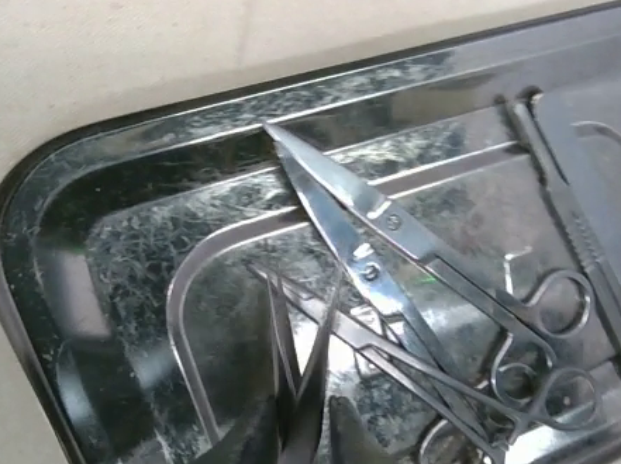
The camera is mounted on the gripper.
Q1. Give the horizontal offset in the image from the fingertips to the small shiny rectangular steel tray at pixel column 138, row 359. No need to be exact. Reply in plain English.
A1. The lateral offset of the small shiny rectangular steel tray at pixel column 138, row 359 from the gripper fingertips is 5 cm left.

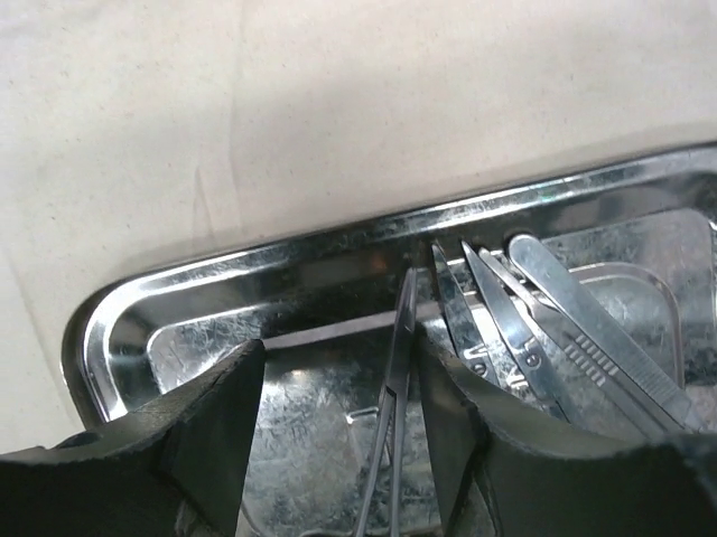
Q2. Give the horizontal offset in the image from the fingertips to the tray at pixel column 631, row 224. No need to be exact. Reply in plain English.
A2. The lateral offset of the tray at pixel column 631, row 224 from the gripper fingertips is 9 cm right.

